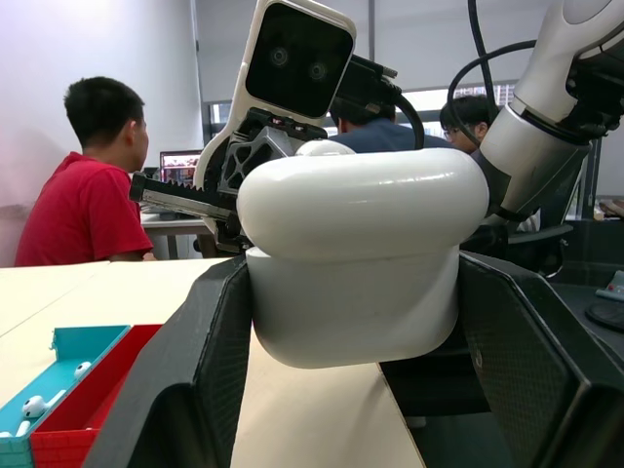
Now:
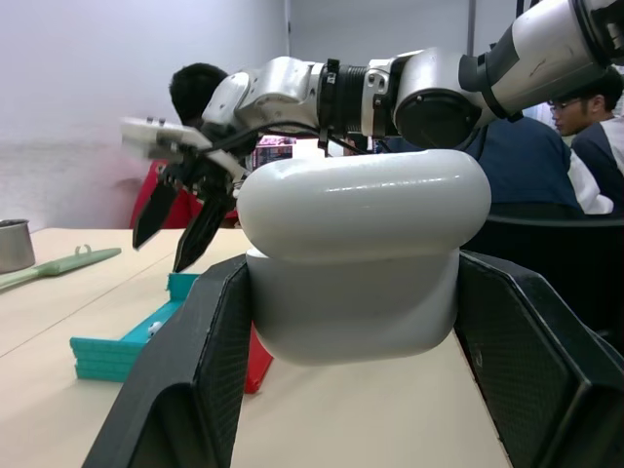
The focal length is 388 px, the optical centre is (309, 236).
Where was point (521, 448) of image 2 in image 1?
on the gripper
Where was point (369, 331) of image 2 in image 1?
moved
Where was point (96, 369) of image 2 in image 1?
out of view
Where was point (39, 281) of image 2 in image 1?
out of view
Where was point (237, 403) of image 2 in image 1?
on the gripper
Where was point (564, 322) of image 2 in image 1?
on the gripper
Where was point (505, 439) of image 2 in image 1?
on the gripper
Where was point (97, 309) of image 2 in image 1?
out of view
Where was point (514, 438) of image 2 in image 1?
on the gripper
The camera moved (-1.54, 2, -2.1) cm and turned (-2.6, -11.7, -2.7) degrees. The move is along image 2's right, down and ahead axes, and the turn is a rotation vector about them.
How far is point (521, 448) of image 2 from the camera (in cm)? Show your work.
In image 1: it moves with the camera, so can't triangulate
Estimated depth ≈ 6.7 cm
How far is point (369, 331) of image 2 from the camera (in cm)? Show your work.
In image 1: it moved, so can't triangulate
Estimated depth ≈ 8.8 cm
